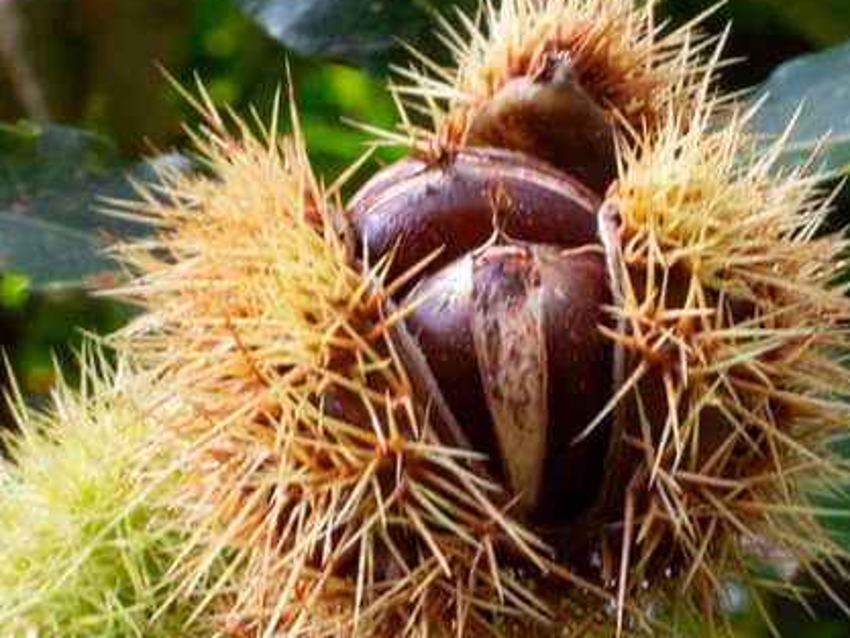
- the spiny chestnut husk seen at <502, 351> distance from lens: 20.4 cm
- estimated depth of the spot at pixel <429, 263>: 20.9 cm
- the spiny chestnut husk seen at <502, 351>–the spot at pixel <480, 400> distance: 0.5 cm
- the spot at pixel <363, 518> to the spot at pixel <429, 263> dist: 2.2 cm
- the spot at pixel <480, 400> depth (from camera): 20.7 cm
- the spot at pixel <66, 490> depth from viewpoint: 23.7 cm
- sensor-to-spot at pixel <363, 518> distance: 20.5 cm
